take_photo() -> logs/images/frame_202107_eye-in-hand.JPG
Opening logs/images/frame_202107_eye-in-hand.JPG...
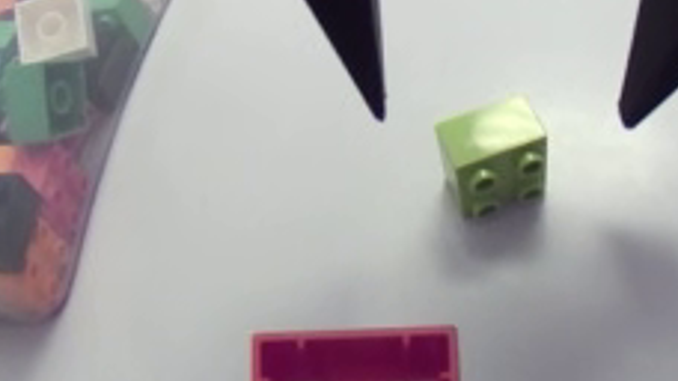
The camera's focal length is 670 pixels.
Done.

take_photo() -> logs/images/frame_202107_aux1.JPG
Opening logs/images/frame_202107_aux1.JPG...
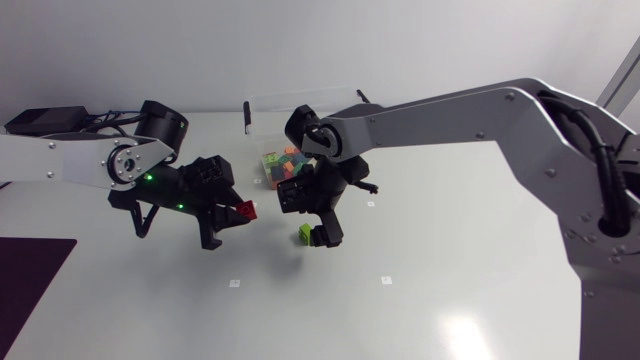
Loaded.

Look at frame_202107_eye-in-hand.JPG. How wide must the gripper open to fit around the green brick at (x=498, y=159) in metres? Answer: 0.034 m
